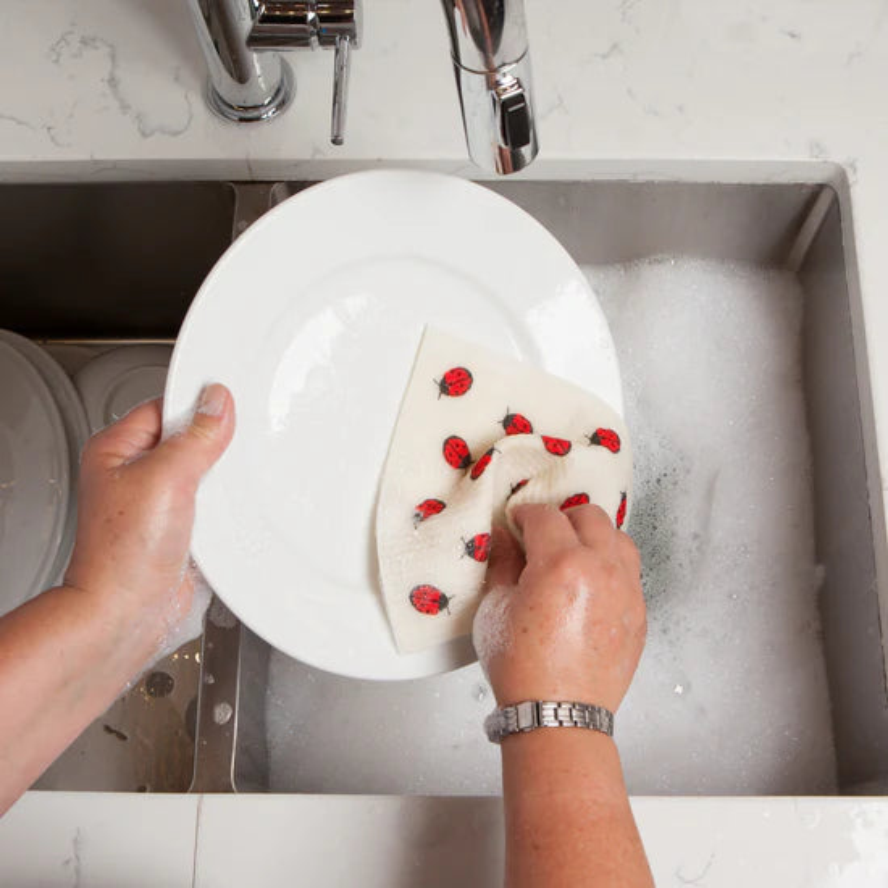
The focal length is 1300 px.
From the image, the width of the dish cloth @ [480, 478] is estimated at 6 inches.
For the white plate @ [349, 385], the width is 11 inches.
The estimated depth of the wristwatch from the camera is 24 inches.
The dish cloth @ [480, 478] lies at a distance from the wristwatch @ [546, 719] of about 5 inches.
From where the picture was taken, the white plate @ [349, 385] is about 28 inches away.
